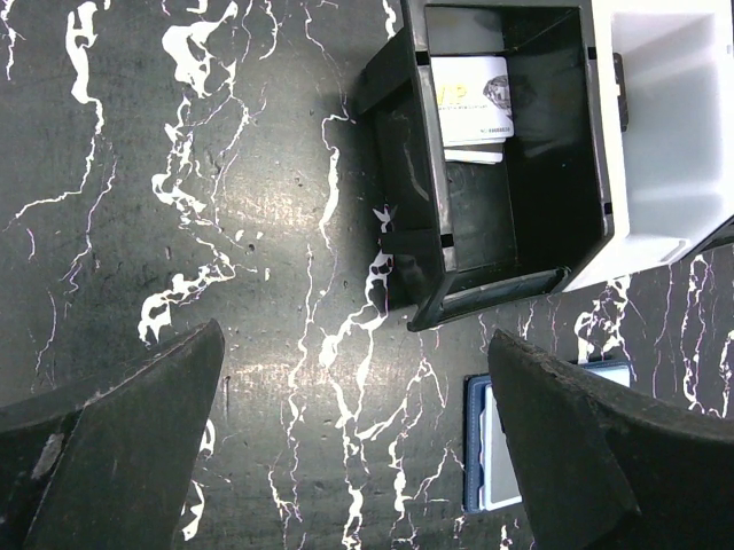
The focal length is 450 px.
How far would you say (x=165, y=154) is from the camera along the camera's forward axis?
0.251 metres

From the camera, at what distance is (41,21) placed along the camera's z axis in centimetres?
22.7

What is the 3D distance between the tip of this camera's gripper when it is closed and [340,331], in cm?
14.5

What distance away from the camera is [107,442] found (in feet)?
0.270

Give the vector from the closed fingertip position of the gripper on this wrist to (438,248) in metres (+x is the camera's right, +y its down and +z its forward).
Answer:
(0.042, -0.034, 0.079)

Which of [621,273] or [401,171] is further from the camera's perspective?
[621,273]

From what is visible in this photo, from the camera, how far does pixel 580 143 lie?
10.53 inches

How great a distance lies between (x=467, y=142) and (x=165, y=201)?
19.4 centimetres

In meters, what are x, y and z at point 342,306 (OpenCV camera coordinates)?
(-0.011, 0.018, 0.293)

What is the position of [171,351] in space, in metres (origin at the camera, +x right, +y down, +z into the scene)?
(-0.048, 0.019, 0.114)

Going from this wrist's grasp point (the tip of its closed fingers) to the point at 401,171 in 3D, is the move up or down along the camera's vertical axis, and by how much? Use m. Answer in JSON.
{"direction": "up", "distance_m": 0.082}

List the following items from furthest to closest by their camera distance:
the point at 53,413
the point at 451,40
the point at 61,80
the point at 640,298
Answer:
1. the point at 640,298
2. the point at 451,40
3. the point at 61,80
4. the point at 53,413

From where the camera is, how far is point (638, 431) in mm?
69

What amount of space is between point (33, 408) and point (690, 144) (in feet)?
1.316

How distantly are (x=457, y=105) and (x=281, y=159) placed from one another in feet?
0.398

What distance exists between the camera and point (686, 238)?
13.07 inches

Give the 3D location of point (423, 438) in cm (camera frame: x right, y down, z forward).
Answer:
(4.6, 11.4, 31.9)

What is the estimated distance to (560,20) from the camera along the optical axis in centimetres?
25.9

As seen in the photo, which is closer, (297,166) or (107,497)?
(107,497)

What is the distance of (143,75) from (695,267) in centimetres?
47.2

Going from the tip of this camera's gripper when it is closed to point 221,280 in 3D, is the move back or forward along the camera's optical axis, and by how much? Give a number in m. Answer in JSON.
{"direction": "forward", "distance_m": 0.116}

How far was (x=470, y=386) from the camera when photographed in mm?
326

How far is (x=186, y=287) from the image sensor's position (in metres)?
0.259

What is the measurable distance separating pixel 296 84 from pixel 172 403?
222mm

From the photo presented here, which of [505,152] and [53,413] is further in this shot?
[505,152]

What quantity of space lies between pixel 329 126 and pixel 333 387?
167 millimetres

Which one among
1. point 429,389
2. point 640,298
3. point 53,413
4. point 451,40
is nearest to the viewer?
point 53,413
